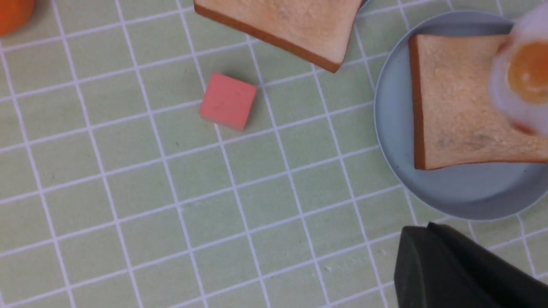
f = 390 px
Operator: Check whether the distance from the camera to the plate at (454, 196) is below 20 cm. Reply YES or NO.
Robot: NO.
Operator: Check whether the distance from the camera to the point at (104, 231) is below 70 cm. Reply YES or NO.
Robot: YES.
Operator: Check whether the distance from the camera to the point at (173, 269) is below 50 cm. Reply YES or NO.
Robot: YES.
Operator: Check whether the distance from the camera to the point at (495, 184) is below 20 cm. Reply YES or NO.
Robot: NO.
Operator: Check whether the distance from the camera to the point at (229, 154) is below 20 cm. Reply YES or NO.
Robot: NO.
